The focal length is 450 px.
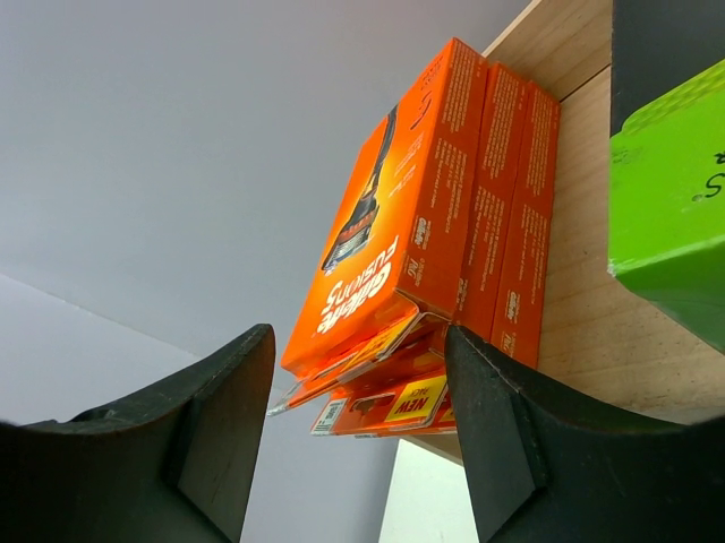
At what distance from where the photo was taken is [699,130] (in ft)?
0.317

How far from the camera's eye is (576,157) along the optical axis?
22.4cm

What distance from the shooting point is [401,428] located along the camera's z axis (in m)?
0.160

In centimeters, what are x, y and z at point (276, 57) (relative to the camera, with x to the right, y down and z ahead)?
(-6.7, -17.3, 35.9)

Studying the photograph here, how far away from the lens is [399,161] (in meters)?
0.221

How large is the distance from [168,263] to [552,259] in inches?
22.29

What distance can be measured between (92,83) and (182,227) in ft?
0.638

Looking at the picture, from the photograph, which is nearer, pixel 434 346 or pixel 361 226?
pixel 434 346

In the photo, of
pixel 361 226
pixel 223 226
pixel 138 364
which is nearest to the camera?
pixel 361 226

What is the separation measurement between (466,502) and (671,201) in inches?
30.30

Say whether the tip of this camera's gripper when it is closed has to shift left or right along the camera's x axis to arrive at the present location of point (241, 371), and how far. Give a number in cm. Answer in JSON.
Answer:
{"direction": "left", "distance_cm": 2.7}

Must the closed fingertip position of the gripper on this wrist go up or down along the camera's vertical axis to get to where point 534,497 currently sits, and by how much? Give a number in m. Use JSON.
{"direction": "down", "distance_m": 0.018}

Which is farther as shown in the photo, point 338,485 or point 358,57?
point 338,485

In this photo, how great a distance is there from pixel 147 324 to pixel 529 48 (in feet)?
2.576

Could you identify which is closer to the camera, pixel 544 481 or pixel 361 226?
pixel 544 481

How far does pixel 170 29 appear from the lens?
1.163ft

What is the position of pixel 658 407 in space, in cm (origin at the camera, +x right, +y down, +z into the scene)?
(8.8, 4.1, 13.0)

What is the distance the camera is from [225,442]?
0.100 metres

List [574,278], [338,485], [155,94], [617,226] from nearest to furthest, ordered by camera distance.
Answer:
[617,226]
[574,278]
[155,94]
[338,485]

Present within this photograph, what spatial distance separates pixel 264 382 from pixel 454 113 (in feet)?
0.490

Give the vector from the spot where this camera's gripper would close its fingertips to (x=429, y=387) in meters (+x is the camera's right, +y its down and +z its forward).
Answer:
(0.028, 0.024, 0.012)

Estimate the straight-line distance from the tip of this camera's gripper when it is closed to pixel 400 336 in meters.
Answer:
0.019

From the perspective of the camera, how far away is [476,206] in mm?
194

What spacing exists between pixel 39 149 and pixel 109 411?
1.815ft

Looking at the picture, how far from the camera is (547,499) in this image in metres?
0.066

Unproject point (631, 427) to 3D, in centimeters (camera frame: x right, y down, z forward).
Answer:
(3.8, 2.2, 6.3)

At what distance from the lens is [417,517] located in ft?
2.705
